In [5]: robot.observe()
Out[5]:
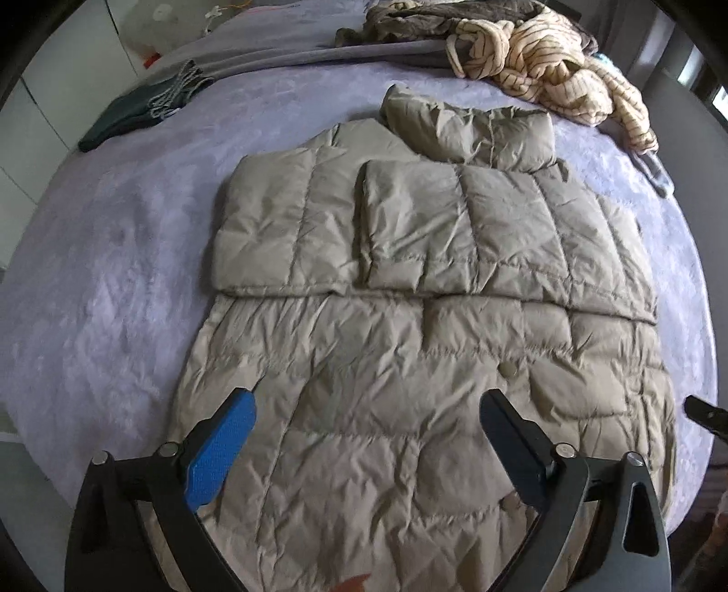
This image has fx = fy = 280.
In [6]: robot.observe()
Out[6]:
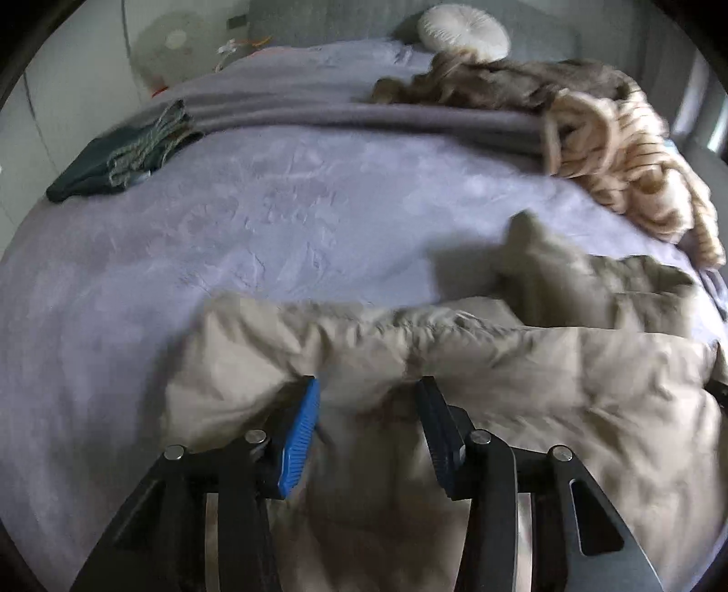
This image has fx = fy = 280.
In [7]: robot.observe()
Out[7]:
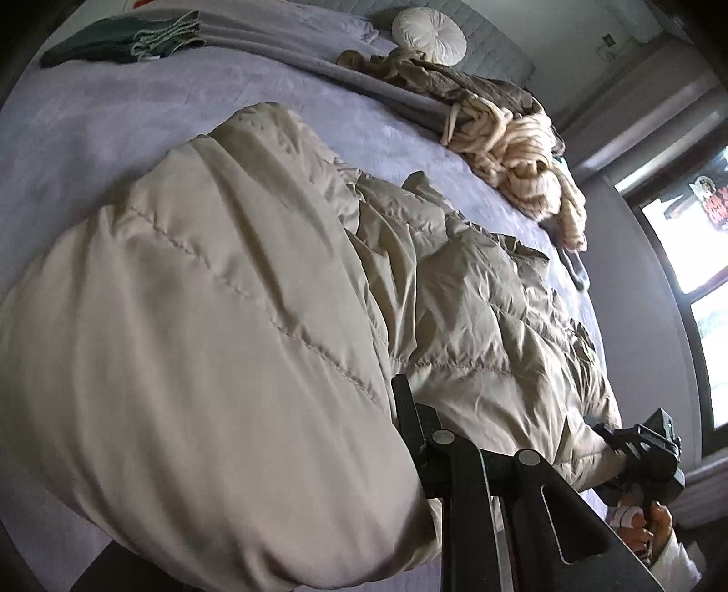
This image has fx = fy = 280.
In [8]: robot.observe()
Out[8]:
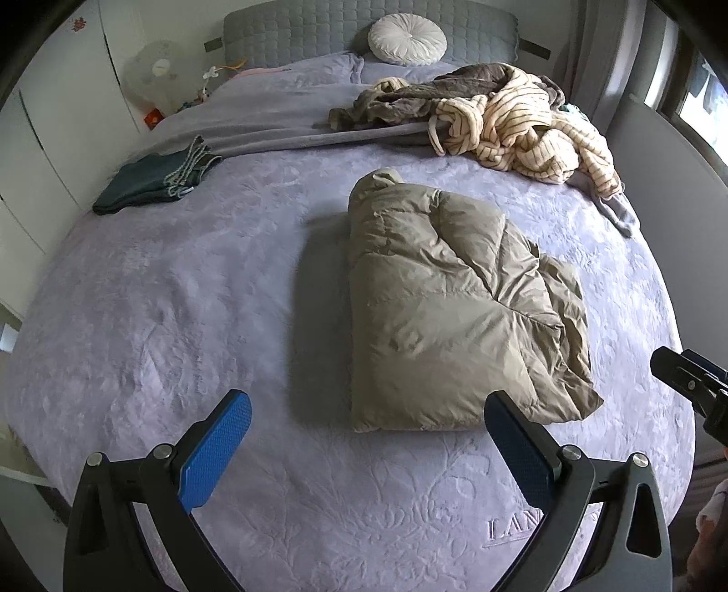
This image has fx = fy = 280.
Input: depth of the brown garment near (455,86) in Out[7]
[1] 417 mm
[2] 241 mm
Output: [1] 417 mm
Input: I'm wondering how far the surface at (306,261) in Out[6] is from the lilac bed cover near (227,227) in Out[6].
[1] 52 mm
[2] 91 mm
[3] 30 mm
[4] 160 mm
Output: [2] 91 mm
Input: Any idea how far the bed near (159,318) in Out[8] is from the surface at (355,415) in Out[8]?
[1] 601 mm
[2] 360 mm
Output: [2] 360 mm
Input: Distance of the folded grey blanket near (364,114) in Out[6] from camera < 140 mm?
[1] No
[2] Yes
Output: [1] No
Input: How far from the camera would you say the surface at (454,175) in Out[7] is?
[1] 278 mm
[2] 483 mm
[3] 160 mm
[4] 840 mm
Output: [2] 483 mm
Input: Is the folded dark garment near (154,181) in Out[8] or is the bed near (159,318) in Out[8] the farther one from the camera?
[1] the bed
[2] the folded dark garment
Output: [2] the folded dark garment
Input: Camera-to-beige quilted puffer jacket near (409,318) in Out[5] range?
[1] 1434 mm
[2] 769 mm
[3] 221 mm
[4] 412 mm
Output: [3] 221 mm
